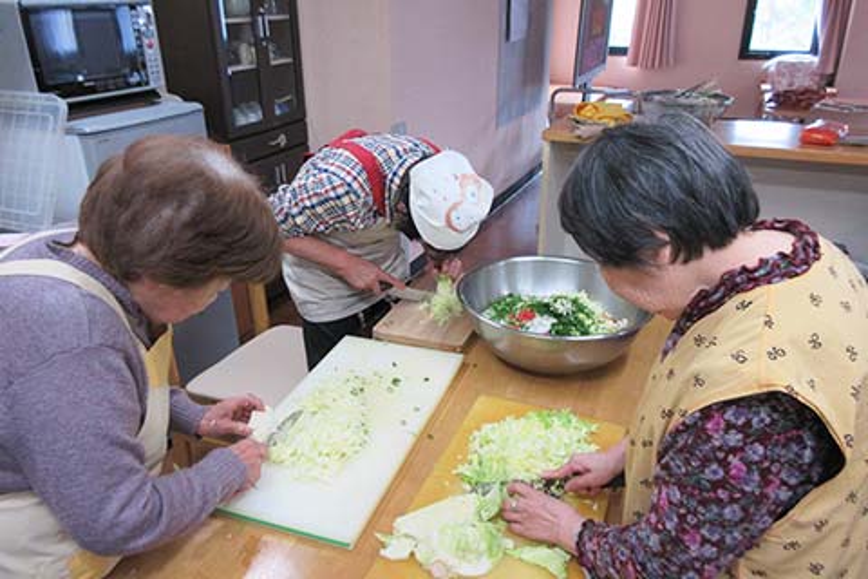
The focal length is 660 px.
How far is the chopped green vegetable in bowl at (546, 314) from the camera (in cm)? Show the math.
Opposite edges: (484, 317), (622, 318)
Physical size ≈ 31.9 cm
Size in pixels = √((622 − 484)² + (318 − 317)²) = 138 px
Distance = focal length × physical size ÷ size in pixels = 660 × 31.9 ÷ 138 = 152.6 cm
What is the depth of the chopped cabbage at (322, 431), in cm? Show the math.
Opposite edges: (275, 464), (371, 376)
Physical size ≈ 23.8 cm
Size in pixels = √((371 − 275)² + (464 − 376)²) = 130 px
Distance = focal length × physical size ÷ size in pixels = 660 × 23.8 ÷ 130 = 120.8 cm
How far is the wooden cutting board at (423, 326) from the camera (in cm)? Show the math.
Opposite edges: (381, 319), (472, 334)
Physical size ≈ 22.3 cm
Size in pixels = √((472 − 381)² + (334 − 319)²) = 92 px
Distance = focal length × physical size ÷ size in pixels = 660 × 22.3 ÷ 92 = 160.0 cm
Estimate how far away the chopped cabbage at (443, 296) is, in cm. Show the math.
Opposite edges: (443, 274), (443, 325)
Physical size ≈ 12.9 cm
Size in pixels = 325 − 274 = 51 px
Distance = focal length × physical size ÷ size in pixels = 660 × 12.9 ÷ 51 = 166.9 cm
